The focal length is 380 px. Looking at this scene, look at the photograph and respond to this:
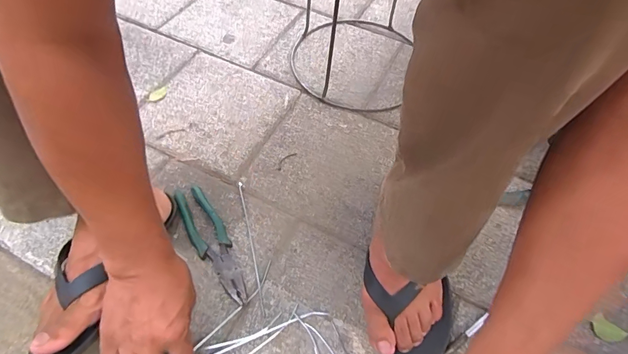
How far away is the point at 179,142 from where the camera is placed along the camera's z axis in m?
0.67

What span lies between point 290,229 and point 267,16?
0.55 m

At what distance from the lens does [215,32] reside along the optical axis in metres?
0.84

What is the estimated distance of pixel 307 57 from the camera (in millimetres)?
808

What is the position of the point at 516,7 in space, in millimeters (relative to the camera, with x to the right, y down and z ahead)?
(102, -86, 192)

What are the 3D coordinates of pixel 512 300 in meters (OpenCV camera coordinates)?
(0.155, 0.096, 0.297)

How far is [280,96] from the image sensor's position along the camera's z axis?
2.442ft

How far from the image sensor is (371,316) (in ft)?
1.61

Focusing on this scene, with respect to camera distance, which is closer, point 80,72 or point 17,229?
point 80,72

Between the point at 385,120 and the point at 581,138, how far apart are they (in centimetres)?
46.5

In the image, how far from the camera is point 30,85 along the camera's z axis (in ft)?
0.85

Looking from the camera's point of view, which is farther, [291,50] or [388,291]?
[291,50]

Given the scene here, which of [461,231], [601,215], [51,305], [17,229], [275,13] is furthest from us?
[275,13]

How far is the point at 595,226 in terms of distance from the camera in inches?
10.37

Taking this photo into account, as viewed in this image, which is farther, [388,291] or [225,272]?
[225,272]

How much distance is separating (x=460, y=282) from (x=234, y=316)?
324 millimetres

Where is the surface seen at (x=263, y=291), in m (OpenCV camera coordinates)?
(-0.071, 0.160, 0.530)

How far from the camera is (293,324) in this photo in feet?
1.66

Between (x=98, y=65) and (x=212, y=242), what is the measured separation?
33.4 cm

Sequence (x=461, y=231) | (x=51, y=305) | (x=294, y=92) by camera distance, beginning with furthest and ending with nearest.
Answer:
(x=294, y=92), (x=51, y=305), (x=461, y=231)

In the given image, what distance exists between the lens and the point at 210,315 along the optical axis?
510 millimetres

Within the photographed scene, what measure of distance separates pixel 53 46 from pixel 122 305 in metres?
0.26

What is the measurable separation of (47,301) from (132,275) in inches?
6.83
